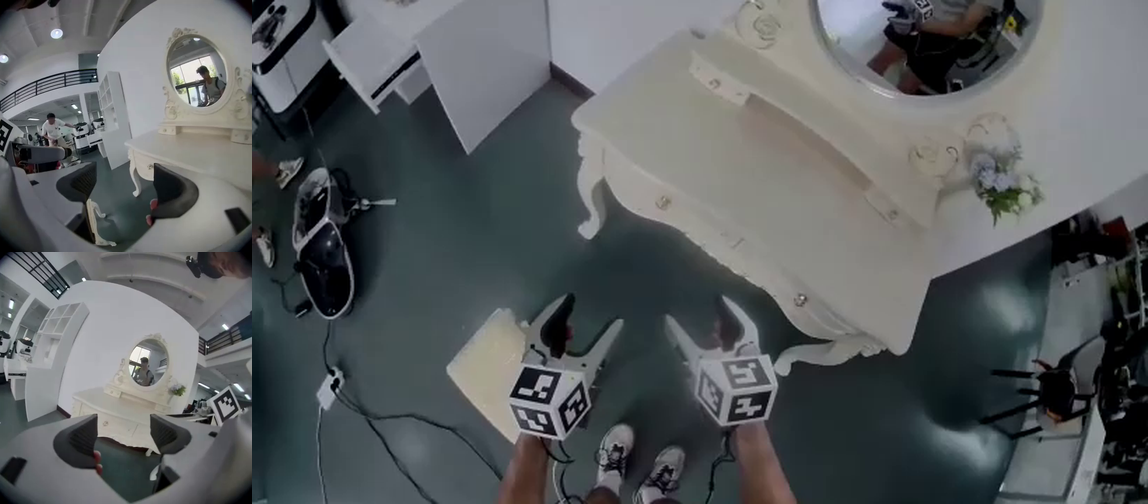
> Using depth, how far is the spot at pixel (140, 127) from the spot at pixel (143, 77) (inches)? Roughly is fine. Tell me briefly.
Around 28 inches, point to point.
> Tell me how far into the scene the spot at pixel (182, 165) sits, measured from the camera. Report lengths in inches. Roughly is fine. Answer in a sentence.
The depth is 9 inches.
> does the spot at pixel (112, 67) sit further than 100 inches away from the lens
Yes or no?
no
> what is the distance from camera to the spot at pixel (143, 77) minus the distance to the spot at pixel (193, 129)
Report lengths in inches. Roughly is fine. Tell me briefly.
Around 14 inches deeper.
